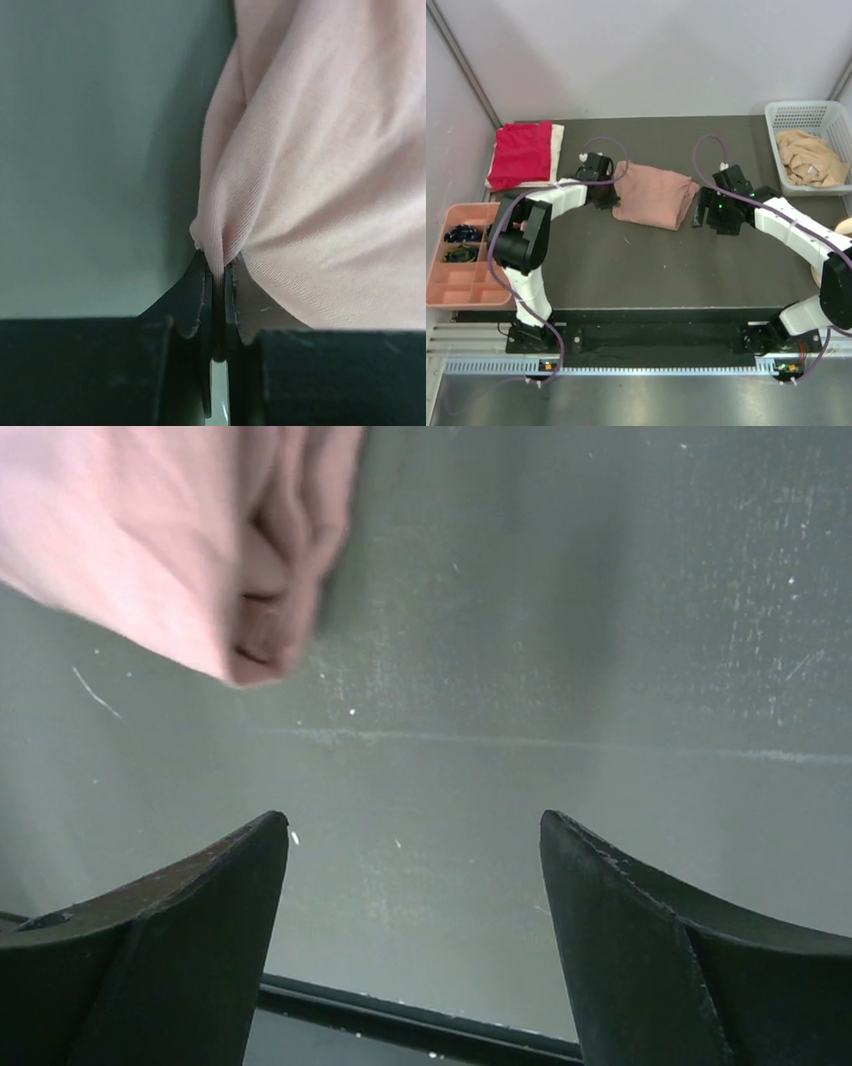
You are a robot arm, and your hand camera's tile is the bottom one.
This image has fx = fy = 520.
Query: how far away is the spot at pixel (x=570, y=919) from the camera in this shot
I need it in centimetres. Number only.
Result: 12
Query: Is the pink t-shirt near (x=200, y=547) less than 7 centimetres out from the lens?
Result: no
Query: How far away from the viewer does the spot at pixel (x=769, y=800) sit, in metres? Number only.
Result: 0.19
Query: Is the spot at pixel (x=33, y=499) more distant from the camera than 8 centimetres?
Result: yes
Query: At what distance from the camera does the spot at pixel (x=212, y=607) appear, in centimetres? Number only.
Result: 18
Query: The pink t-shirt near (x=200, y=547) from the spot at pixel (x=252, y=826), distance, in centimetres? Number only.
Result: 10
